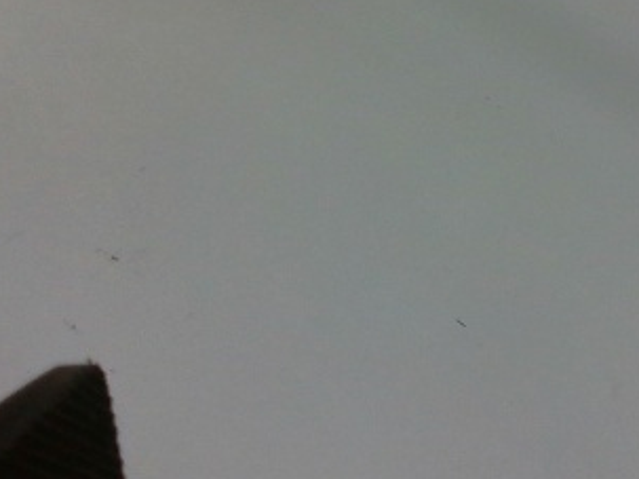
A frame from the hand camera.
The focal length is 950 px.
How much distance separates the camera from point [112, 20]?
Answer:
It's 0.608 m away.
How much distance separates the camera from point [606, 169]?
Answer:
It's 0.542 m away.
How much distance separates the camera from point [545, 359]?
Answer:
It's 0.492 m away.
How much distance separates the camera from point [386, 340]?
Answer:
It's 0.502 m away.
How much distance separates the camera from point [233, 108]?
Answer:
It's 0.573 m away.
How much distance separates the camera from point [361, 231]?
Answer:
It's 0.532 m away.
